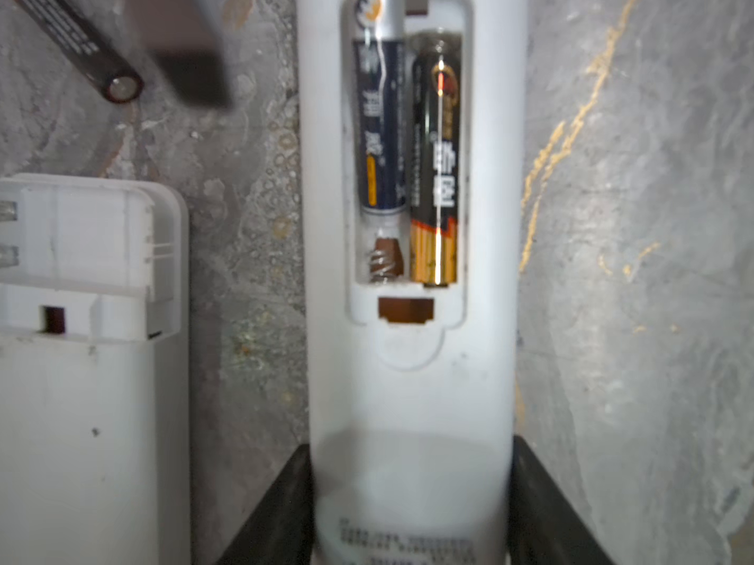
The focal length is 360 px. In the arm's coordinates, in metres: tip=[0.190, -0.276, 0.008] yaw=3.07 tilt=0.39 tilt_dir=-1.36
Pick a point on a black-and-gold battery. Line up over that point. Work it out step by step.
Black-and-gold battery: at (106, 70)
Where the gripper would land: (404, 464)
Offset right in the picture: about -0.073 m
Offset up in the picture: about 0.095 m
Picture right, in the arm's axes = (cos(yaw), sin(yaw)) = (cos(3.07), sin(3.07)) = (-0.997, 0.072)
Picture up, in the arm's axes = (-sin(yaw), cos(yaw)) = (-0.072, -0.997)
Move = offset right * picture right + offset up * picture up = -0.073 * (-0.997, 0.072) + 0.095 * (-0.072, -0.997) = (0.066, -0.100) m
Target = tip + move = (0.190, -0.276) + (0.066, -0.100) = (0.256, -0.376) m
Length of the move = sqrt(0.066^2 + (-0.100)^2) = 0.120 m
Lined up before moving (within 0.02 m)? 0.120 >= 0.02, so no
